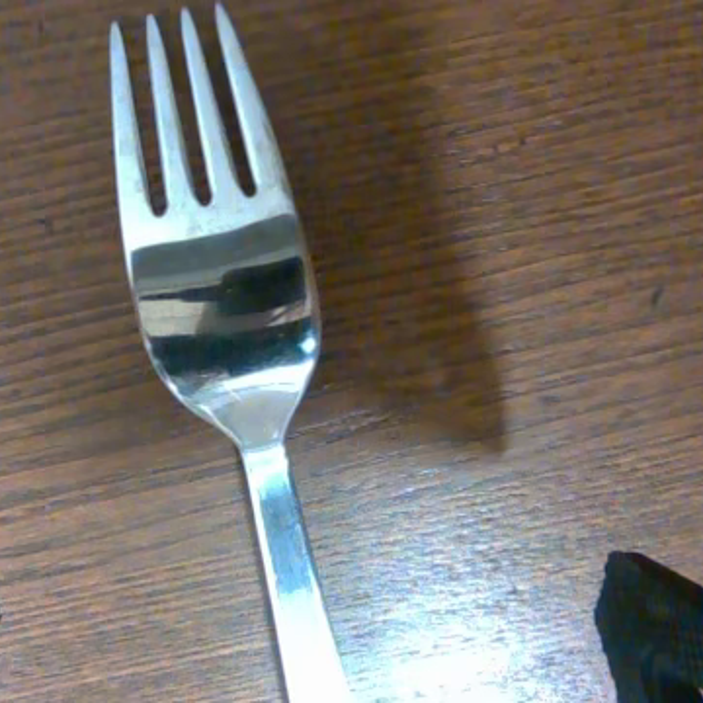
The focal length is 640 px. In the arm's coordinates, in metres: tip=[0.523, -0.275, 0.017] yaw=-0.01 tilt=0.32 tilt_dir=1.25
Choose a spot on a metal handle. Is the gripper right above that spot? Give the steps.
Metal handle: pixel (301, 641)
Going straight down, the gripper lands at: (280, 541)
Gap right in the picture ≈ 0.004 m
Gap up in the picture ≈ -0.020 m
Picture right, in the arm's axes = (cos(yaw), sin(yaw)) = (cos(-0.01), sin(-0.01)) = (1.000, -0.010)
Picture up, in the arm's axes = (-sin(yaw), cos(yaw)) = (0.010, 1.000)
Move = gap right × picture right + gap up × picture up = 0.004 × (1.000, -0.010) + (-0.020) × (0.010, 1.000) = (0.004, -0.020) m
Target = tip + move = (0.523, -0.275) + (0.004, -0.020) = (0.527, -0.295) m
Length of the move = √(0.004² + (-0.020)²) = 0.02040 m
Lined up (within 0.02 m)? 0.02040 ≥ 0.02, so no
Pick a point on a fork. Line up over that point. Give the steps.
Fork: pixel (219, 264)
Going straight down, the gripper lands at: (280, 541)
Gap right in the picture ≈ -0.009 m
Gap up in the picture ≈ 0.047 m
Picture right, in the arm's axes = (cos(yaw), sin(yaw)) = (cos(-0.01), sin(-0.01)) = (1.000, -0.010)
Picture up, in the arm's axes = (-sin(yaw), cos(yaw)) = (0.010, 1.000)
Move = gap right × picture right + gap up × picture up = -0.009 × (1.000, -0.010) + 0.047 × (0.010, 1.000) = (-0.009, 0.047) m
Target = tip + move = (0.523, -0.275) + (-0.009, 0.047) = (0.514, -0.228) m
Length of the move = √((-0.009)² + 0.047²) = 0.048 m
Lined up to begin with (within 0.02 m)? 0.048 ≥ 0.02, so no
